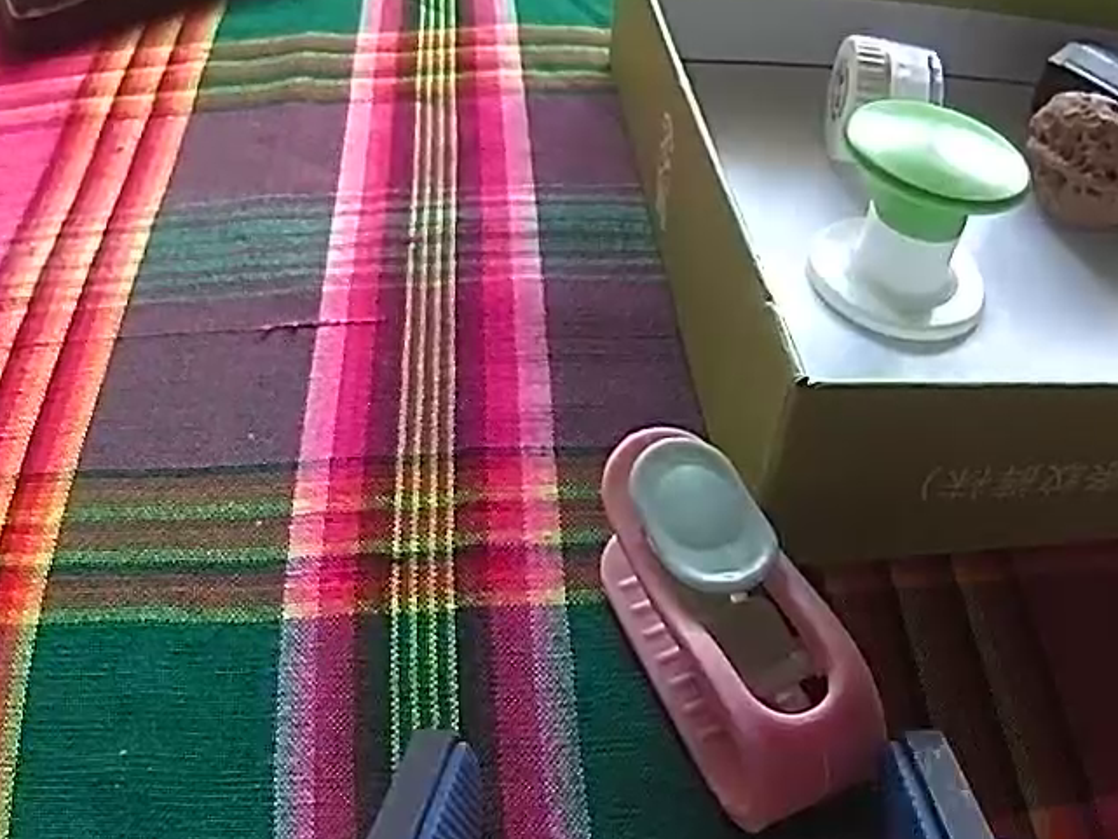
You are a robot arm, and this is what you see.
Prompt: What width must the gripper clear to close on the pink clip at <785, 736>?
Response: 2.2 centimeters

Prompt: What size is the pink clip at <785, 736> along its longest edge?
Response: 5.1 centimeters

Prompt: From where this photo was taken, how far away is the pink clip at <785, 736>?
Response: 11.7 centimeters

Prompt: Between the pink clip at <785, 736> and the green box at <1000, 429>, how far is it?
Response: 4.9 centimeters

